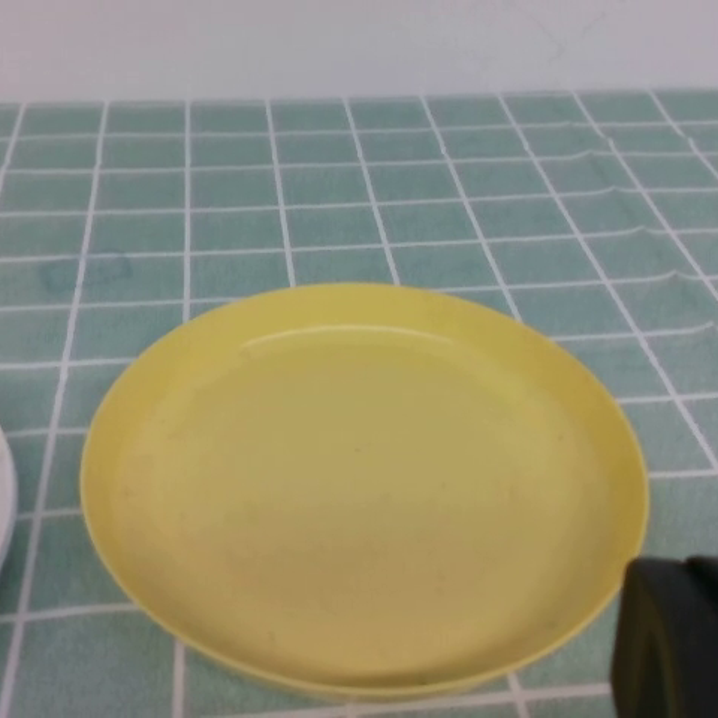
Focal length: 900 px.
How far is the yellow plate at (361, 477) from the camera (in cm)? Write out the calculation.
Real span ≈ 18.7 cm
Edge pixels: (82, 456), (646, 524)
Apparent span = √((646 − 82)² + (524 − 456)²) = 568 px
Depth = focal length × real span ÷ apparent span = 900 × 18.7 ÷ 568 = 29.6 cm
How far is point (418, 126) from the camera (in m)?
0.512
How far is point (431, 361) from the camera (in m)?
0.368
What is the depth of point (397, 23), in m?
0.507
